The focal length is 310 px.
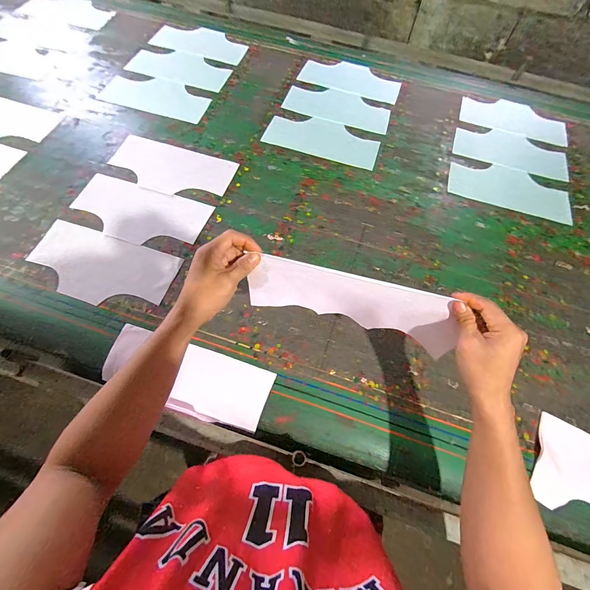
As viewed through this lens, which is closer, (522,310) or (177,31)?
(522,310)

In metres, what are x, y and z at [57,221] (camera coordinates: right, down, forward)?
(-0.533, -0.166, 0.698)

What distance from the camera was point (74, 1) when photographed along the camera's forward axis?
1189mm

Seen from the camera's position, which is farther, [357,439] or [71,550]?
[357,439]

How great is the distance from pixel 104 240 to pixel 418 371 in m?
0.718

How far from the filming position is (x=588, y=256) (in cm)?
71.9

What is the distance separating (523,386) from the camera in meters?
0.594

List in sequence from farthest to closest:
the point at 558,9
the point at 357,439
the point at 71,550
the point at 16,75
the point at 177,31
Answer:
the point at 558,9 → the point at 177,31 → the point at 16,75 → the point at 357,439 → the point at 71,550

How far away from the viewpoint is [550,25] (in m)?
1.267

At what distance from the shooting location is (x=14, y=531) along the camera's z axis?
251mm

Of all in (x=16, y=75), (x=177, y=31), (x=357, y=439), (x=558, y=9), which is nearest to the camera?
(x=357, y=439)

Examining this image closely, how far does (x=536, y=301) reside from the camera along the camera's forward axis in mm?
666

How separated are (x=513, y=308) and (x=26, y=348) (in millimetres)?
955

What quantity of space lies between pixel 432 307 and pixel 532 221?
1.903 ft

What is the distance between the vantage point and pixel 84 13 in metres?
1.136

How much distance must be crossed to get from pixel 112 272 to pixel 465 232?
2.680 ft

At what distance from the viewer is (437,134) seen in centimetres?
89.0

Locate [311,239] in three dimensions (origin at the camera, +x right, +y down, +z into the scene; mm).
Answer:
(39, -129, 717)

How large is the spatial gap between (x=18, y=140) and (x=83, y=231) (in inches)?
14.18

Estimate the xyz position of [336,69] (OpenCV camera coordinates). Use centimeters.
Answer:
(13.8, -74.3, 102.4)

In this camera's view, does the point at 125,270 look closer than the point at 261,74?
Yes

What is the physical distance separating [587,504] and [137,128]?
4.211ft

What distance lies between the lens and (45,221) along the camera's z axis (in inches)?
27.62
